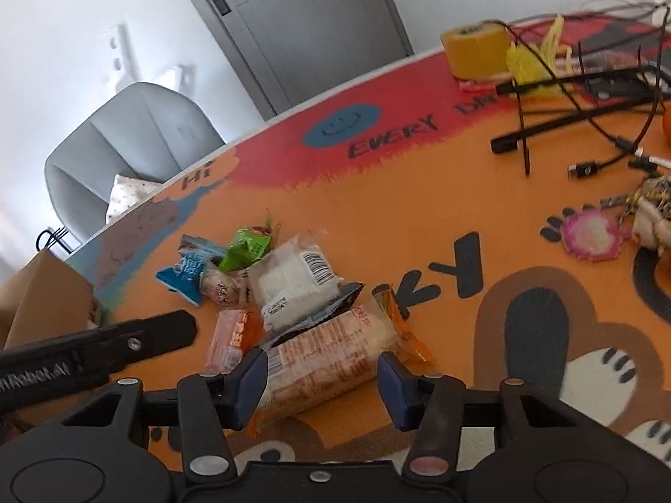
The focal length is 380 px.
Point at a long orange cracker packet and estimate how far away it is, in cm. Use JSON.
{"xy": [325, 359], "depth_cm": 18.3}
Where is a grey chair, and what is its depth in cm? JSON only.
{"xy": [134, 137], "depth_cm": 88.1}
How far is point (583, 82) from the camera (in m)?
0.266
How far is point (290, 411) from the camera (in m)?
0.186
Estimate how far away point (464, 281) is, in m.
0.207
